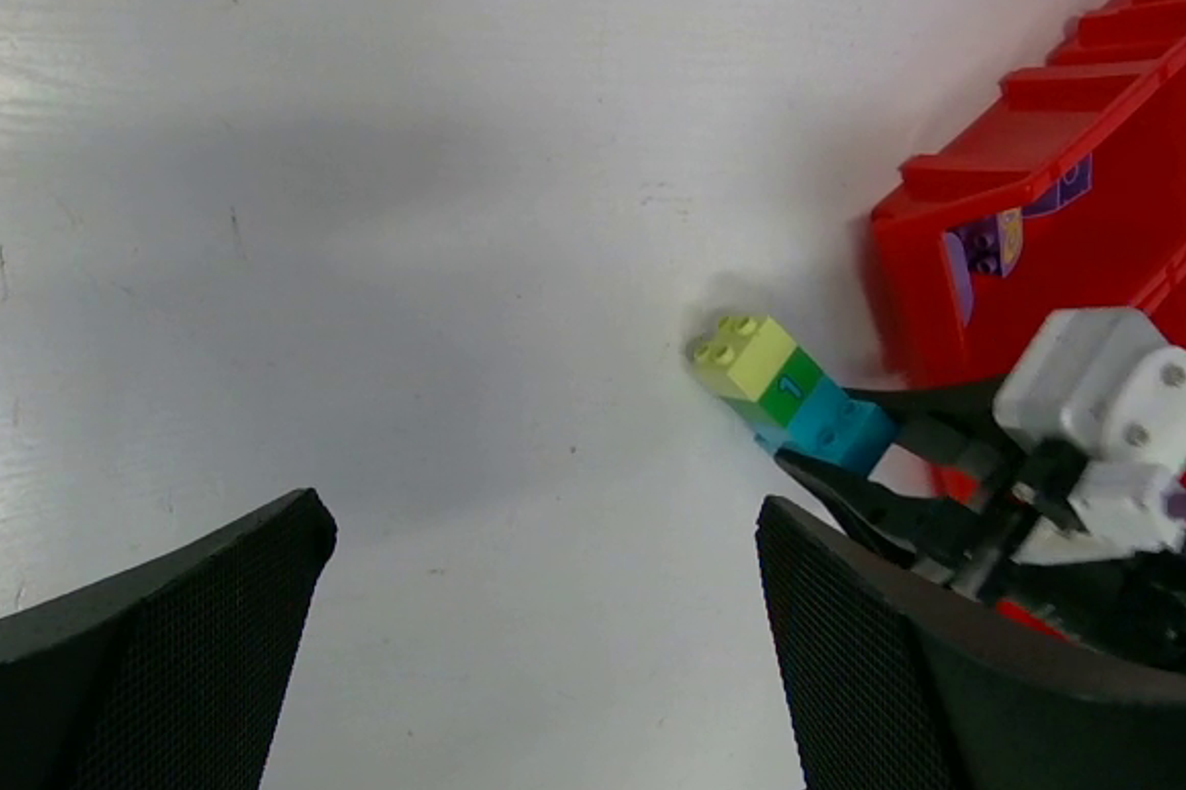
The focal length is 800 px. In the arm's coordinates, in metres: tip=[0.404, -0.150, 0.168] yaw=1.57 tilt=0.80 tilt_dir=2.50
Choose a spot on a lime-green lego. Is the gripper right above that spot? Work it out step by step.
Lime-green lego: at (746, 354)
Where the gripper would land: (316, 356)
Offset right in the picture ≈ 0.166 m
Offset up in the picture ≈ -0.008 m
Picture right, in the arm's axes = (cos(yaw), sin(yaw)) = (cos(1.57), sin(1.57)) = (0.001, 1.000)
Picture up, in the arm's axes = (-sin(yaw), cos(yaw)) = (-1.000, 0.001)
Move = offset right × picture right + offset up × picture up = 0.166 × (0.001, 1.000) + (-0.008) × (-1.000, 0.001) = (0.008, 0.166) m
New position = tip + move = (0.404, -0.150) + (0.008, 0.166) = (0.412, 0.016) m
Length of the move = √(0.008² + 0.166²) = 0.166 m
Lined up (within 0.02 m)? 0.166 ≥ 0.02, so no
